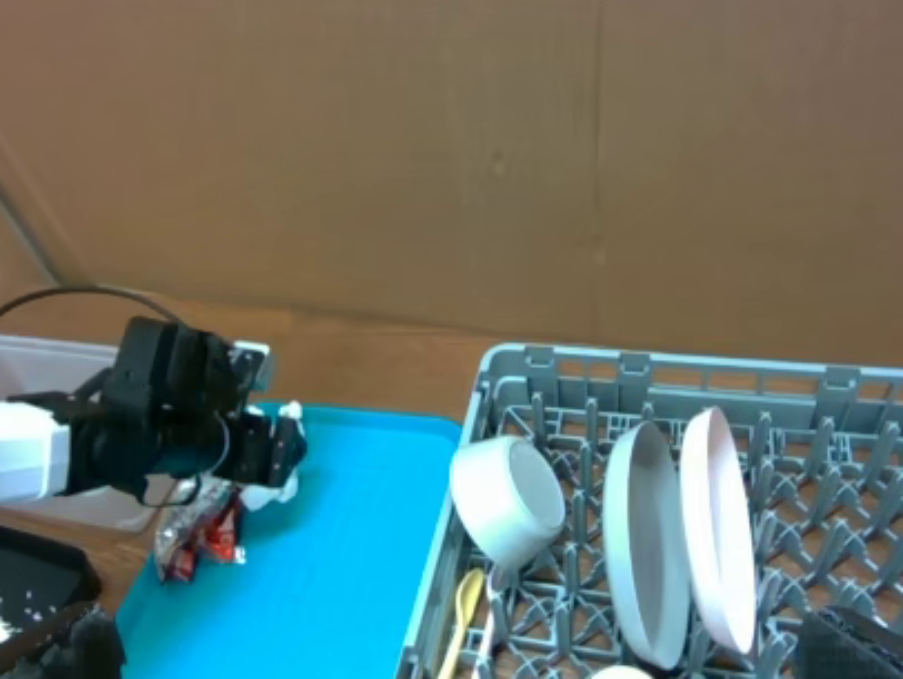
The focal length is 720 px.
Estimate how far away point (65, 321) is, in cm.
105.7
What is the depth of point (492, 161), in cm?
72.9
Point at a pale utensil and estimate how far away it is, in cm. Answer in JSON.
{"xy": [470, 588], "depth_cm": 63.2}
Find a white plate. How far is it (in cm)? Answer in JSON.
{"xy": [632, 528], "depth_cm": 50.7}
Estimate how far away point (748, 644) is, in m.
0.52
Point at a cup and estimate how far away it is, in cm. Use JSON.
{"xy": [503, 481], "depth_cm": 59.0}
